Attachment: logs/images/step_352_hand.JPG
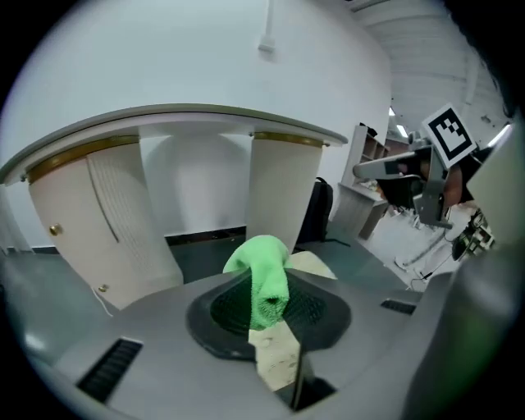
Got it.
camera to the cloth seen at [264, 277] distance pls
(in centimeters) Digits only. 9.7
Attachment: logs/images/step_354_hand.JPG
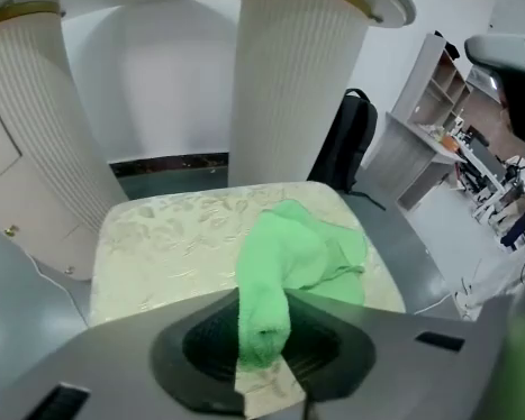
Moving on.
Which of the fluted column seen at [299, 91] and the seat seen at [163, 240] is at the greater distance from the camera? fluted column
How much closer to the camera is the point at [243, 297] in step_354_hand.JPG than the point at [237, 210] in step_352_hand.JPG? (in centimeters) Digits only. 78.4
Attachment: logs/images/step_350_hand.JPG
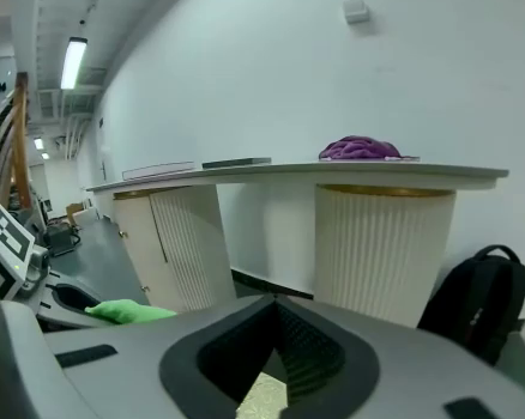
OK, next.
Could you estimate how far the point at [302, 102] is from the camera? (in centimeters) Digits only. 64.1
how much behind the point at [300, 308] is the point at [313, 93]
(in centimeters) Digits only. 51.9
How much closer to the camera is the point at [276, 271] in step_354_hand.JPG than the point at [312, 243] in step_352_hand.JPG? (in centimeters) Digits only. 85.1
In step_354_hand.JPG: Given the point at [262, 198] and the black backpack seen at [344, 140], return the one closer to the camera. point at [262, 198]
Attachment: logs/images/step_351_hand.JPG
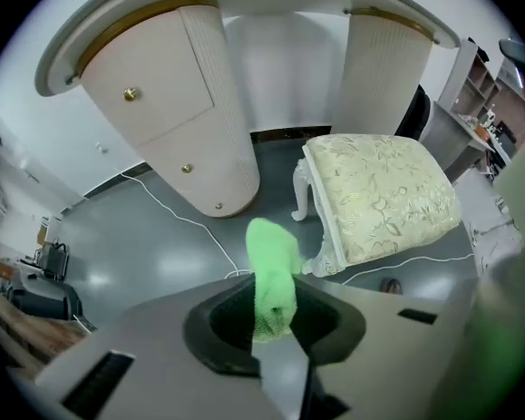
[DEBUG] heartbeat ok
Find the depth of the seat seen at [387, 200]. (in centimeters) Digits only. 15.9
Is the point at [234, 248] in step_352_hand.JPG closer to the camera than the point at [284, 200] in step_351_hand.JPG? no
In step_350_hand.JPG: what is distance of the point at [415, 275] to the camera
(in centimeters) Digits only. 22.7
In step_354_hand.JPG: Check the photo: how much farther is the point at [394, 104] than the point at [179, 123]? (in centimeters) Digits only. 19.9
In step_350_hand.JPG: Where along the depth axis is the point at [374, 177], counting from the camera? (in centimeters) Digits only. 16.3
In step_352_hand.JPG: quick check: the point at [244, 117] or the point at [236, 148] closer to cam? point at [244, 117]
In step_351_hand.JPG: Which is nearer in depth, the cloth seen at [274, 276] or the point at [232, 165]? cloth seen at [274, 276]
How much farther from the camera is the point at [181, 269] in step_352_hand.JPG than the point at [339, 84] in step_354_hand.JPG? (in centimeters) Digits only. 36.5
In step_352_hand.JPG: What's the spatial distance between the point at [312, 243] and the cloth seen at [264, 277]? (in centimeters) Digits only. 98.2
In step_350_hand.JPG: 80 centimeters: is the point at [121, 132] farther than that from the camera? yes
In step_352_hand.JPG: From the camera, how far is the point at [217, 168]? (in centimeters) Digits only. 68.8
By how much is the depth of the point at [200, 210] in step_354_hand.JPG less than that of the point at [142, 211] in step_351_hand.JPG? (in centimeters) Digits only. 68.2
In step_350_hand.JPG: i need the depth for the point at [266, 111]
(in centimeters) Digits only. 73.5
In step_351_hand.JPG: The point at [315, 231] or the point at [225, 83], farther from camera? point at [315, 231]
